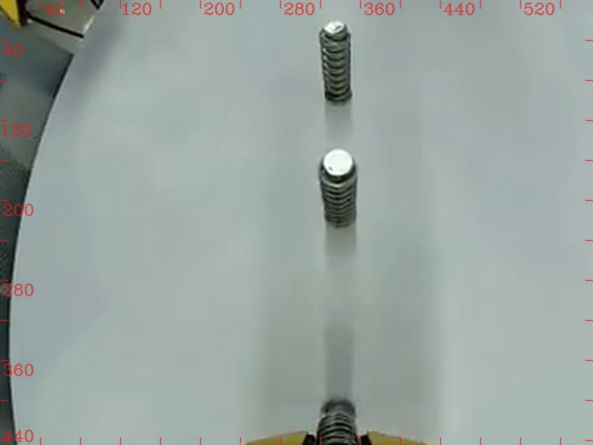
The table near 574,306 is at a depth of 16 centimeters.
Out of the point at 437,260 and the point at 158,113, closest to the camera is the point at 437,260.
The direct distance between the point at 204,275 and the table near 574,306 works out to 21 centimeters.
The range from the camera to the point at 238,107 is 23 centimeters.
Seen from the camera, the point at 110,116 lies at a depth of 24 centimeters.
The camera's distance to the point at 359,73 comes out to 22 centimeters.
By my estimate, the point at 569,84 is 21 centimeters from the camera.
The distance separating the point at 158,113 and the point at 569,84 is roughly 30 centimeters.
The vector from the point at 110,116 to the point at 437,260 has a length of 25 centimeters.
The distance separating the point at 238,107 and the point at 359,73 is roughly 8 centimeters.
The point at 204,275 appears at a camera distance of 19 centimeters.
